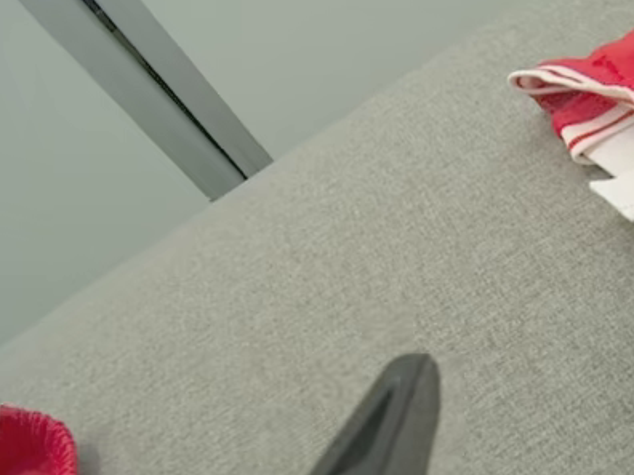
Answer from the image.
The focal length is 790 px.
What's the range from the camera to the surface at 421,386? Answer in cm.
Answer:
10.1 centimeters
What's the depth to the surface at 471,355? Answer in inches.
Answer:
8.8 inches
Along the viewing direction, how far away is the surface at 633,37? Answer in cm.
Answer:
26.8 centimeters
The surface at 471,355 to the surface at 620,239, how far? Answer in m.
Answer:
0.056 meters
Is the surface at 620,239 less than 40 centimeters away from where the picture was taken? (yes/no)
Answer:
yes
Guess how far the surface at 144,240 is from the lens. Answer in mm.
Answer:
859 millimeters
